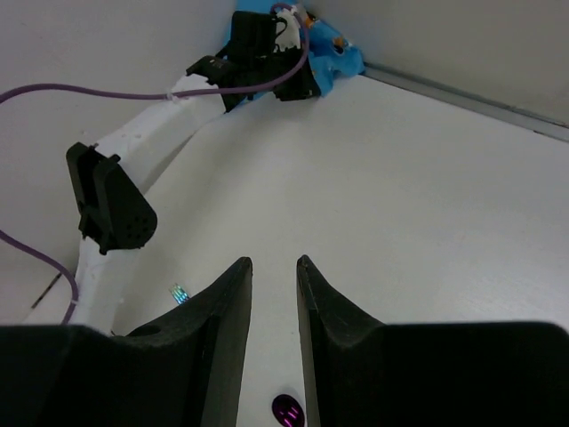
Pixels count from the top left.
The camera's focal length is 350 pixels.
Q: Which one is closer to the lens, the point at (383, 121) or the point at (188, 70), in this image?
Options: the point at (383, 121) | the point at (188, 70)
A: the point at (188, 70)
Q: Which one is closer to the lens, the point at (141, 33) or the point at (93, 311), in this image?
Options: the point at (93, 311) | the point at (141, 33)
A: the point at (93, 311)
Q: Which one is closer to the lens, the point at (188, 98) or the point at (389, 201), in this image?
Options: the point at (188, 98) | the point at (389, 201)
A: the point at (188, 98)
